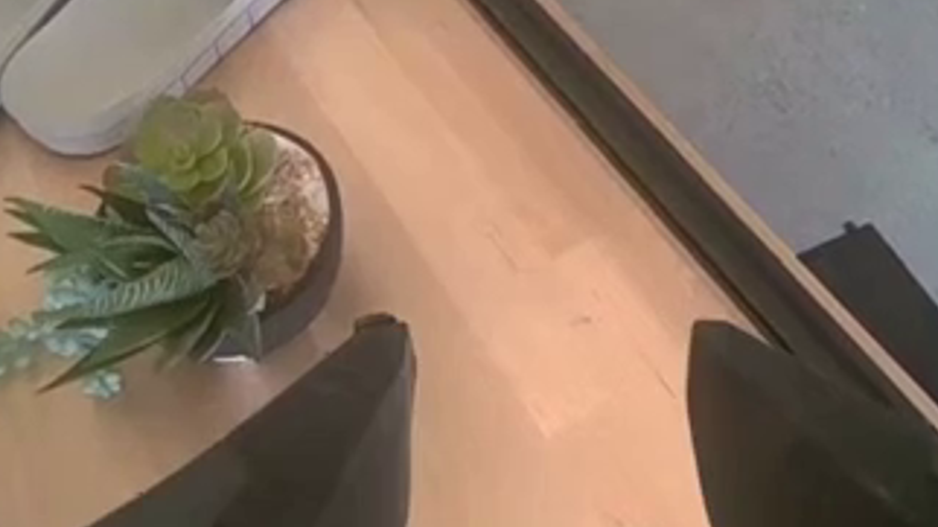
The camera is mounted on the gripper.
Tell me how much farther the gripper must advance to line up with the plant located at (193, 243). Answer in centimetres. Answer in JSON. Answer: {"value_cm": 20.7}
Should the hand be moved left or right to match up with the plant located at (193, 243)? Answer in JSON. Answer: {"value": "left"}
